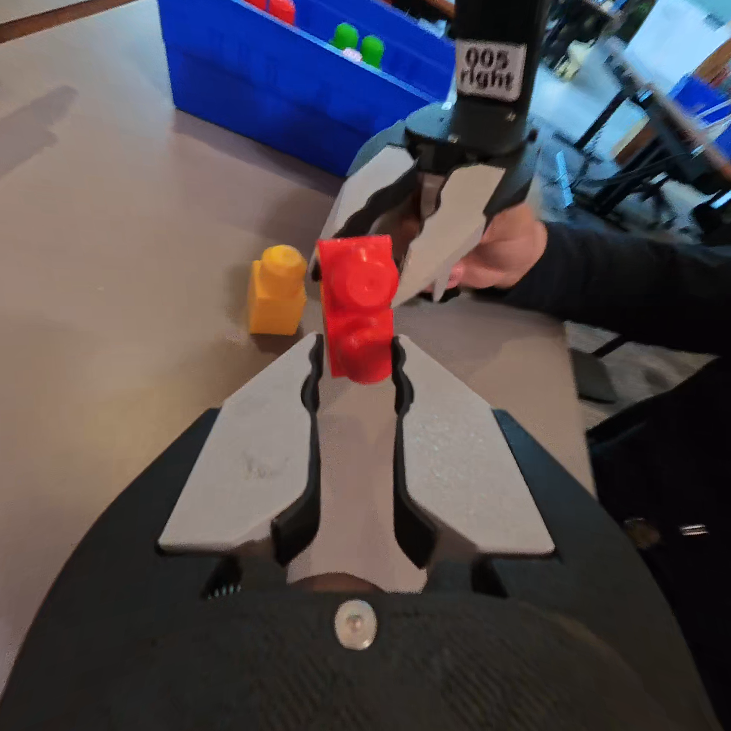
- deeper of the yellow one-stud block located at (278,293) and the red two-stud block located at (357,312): yellow one-stud block
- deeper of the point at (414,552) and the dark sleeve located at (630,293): dark sleeve located at (630,293)
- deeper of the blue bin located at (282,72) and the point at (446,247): blue bin located at (282,72)
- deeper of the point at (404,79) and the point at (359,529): point at (404,79)
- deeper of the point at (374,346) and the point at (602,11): point at (602,11)
